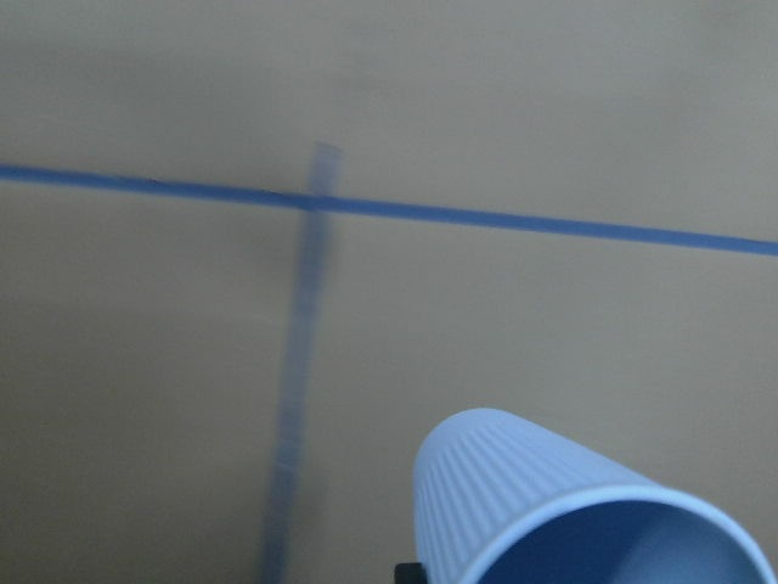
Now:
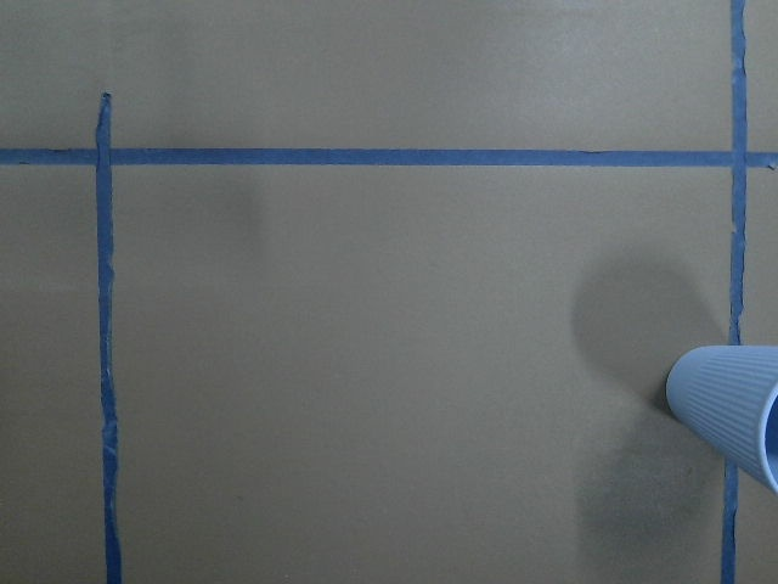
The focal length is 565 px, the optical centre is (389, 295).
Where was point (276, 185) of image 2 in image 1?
[526, 258]
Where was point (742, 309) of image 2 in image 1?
out of view
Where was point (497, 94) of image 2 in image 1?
[732, 189]
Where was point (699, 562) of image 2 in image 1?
out of view
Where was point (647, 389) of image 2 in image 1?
out of view
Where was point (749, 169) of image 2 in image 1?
out of view
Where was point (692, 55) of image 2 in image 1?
out of view
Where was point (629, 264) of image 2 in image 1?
out of view
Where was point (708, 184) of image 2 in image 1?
out of view
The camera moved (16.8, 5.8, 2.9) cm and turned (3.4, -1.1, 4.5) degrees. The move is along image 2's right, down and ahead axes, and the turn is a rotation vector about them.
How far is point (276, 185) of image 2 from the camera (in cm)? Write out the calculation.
In image 1: (526, 258)
Lens distortion: small
Corrected for the turn = (526, 258) rotated by (-3.4, 1.1, -4.5) degrees = (535, 280)
Shift in x = 535 - 276 = 259 px
Pixels from centre = 535 - 389 = 146 px
Depth = (focal length × move right - pixels from centre × move ahead) / shift = (565 × 16.8 - 146 × 2.9) / 259 = (9492 - 423.4) / 259 = 9068.6 / 259 = 35.0 cm
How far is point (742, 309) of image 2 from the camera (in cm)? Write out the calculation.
In image 1: out of view, so can't triangulate
Estimated depth ≈ 36.7 cm
